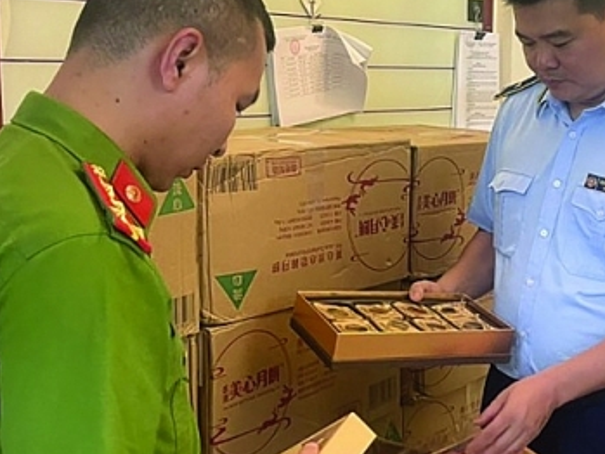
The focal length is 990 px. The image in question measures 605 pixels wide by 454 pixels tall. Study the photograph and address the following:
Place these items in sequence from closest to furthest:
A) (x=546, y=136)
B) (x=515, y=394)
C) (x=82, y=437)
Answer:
(x=82, y=437)
(x=515, y=394)
(x=546, y=136)

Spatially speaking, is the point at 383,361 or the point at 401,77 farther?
the point at 401,77

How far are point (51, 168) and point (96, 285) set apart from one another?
0.13 metres

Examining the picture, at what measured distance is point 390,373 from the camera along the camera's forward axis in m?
1.98

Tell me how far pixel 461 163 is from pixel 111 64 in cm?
119

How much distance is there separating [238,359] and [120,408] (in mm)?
755

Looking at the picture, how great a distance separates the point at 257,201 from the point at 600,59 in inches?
24.8

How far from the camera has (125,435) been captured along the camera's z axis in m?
0.91

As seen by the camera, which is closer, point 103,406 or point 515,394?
point 103,406

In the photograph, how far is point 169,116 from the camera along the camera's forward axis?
1.05m

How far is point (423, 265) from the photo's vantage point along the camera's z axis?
206 centimetres

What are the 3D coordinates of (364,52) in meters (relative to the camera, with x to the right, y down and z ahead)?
(0.15, -0.42, 2.37)

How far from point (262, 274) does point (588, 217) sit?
0.57 meters

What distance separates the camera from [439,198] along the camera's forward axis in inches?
81.3

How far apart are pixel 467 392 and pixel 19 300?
4.76ft

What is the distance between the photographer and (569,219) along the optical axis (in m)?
1.70

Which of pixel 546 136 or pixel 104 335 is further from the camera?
pixel 546 136

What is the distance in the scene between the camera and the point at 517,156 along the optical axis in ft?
6.09

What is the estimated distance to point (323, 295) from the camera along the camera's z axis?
5.49 ft

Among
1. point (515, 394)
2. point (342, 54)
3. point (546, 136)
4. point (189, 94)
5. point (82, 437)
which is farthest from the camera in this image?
point (342, 54)

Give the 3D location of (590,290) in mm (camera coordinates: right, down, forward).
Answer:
(494, 109, 1663)

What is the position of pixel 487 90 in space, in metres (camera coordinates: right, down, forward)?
(0.52, -0.38, 2.74)

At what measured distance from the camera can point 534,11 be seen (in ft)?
5.33
